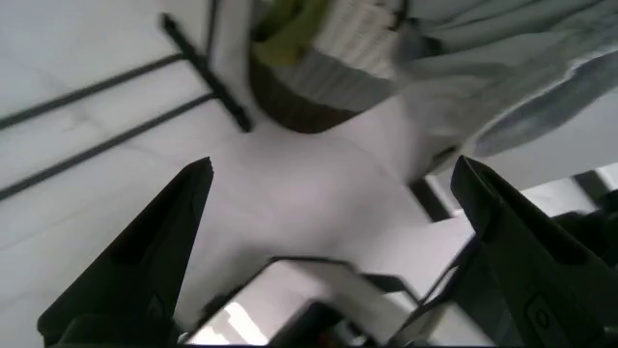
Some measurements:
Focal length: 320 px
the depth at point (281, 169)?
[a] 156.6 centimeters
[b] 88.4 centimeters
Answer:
b
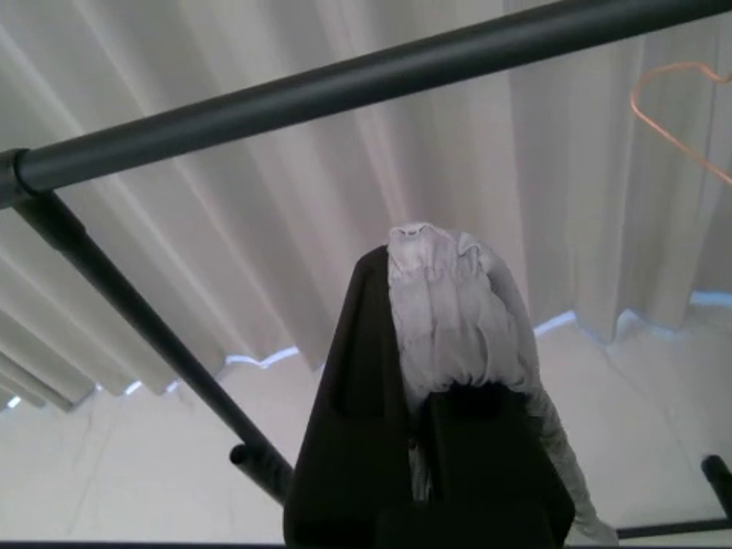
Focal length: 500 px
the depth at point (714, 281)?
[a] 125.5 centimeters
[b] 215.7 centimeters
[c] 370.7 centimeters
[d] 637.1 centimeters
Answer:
a
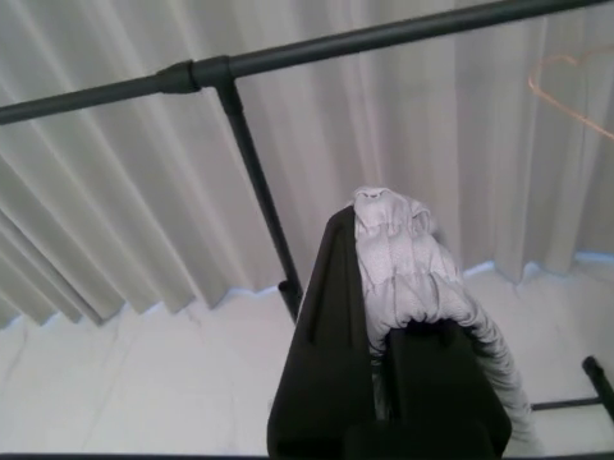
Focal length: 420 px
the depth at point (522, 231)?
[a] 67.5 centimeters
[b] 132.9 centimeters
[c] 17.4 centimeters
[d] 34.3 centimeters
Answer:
b
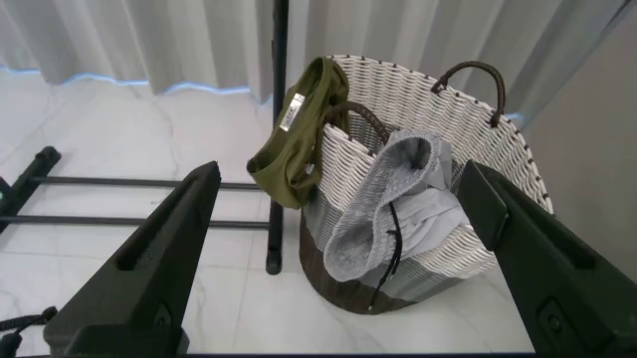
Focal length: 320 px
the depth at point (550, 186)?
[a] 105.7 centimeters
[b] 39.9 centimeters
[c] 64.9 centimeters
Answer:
a
